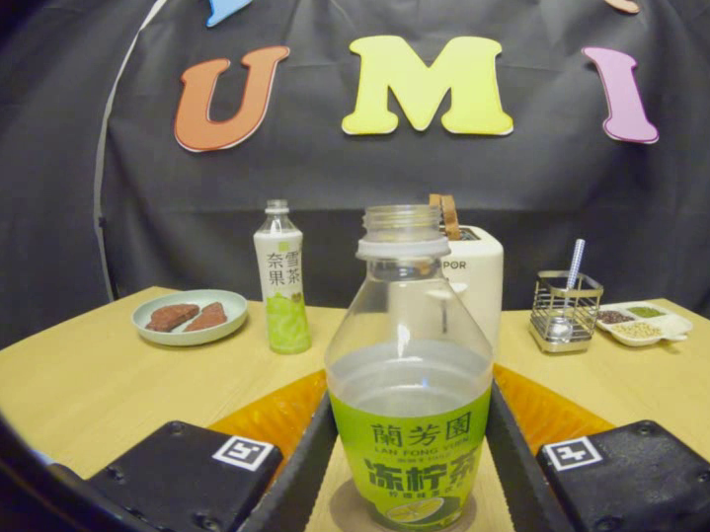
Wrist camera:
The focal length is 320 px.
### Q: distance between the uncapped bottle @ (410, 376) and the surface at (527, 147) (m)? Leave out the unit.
0.588

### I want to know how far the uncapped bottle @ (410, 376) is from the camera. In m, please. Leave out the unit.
0.098

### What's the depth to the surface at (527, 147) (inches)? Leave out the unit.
19.7

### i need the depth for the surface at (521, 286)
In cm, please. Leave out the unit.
55.2

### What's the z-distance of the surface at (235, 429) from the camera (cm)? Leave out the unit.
9.5

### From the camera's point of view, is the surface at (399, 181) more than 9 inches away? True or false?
True.

